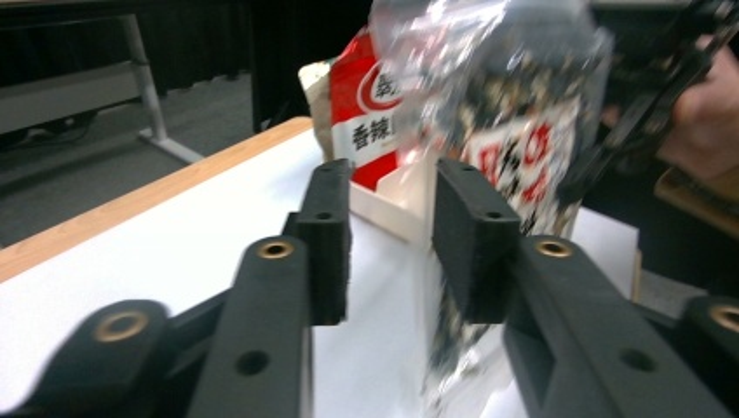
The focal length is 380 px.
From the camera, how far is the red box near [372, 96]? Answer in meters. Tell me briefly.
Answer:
Somewhere near 0.407 meters.
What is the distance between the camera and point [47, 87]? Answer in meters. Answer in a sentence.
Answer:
I'd estimate 1.388 meters.
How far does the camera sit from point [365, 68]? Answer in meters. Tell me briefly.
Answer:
About 0.378 meters.
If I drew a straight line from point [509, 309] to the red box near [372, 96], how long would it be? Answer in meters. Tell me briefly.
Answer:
About 0.356 meters, straight-line.
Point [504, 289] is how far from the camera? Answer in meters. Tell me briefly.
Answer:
Depth: 0.084 meters.
